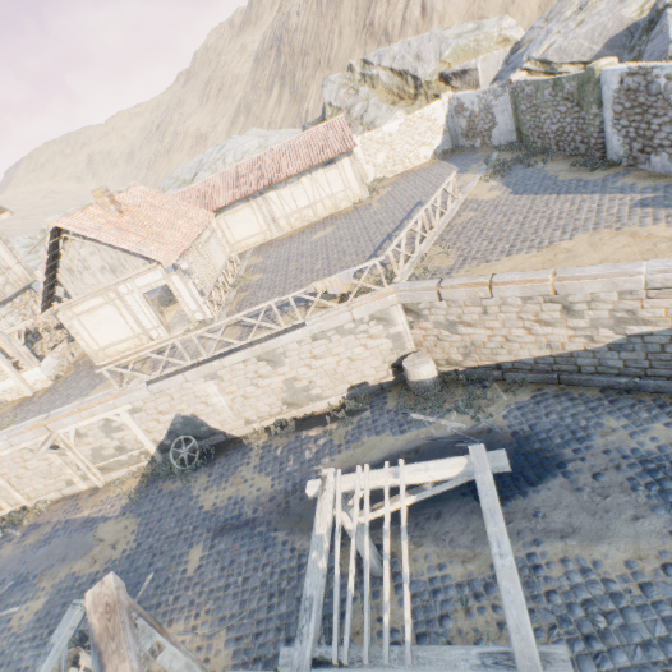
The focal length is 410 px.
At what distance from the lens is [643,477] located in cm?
905

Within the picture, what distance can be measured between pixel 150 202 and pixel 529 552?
1940 cm

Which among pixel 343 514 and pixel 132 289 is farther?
pixel 132 289

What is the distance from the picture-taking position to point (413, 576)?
9.03 metres

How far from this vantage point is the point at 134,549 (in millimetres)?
12491

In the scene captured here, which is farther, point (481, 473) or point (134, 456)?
point (134, 456)

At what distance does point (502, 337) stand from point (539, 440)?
9.35ft

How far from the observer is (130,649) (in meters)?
3.06

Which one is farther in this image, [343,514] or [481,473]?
[343,514]

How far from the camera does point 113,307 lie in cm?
1617

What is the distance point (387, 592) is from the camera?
589cm

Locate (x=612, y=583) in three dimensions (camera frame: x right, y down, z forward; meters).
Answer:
(4.88, 4.37, 7.78)

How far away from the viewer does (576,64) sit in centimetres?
1800

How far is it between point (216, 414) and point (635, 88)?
16.8 metres

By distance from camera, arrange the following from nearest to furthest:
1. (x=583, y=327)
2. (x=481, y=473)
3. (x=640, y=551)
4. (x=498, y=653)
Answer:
(x=498, y=653) → (x=481, y=473) → (x=640, y=551) → (x=583, y=327)

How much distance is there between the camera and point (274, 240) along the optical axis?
23972 mm

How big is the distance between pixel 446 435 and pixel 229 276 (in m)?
13.3

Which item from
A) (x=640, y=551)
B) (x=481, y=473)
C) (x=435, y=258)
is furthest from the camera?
(x=435, y=258)

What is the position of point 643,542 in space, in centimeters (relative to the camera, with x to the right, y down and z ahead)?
(566, 380, 812)

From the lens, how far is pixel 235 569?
10704mm

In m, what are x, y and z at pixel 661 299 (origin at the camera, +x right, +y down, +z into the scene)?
(7.01, -0.82, 9.27)

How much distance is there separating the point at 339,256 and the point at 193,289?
243 inches

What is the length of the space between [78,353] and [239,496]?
12960mm
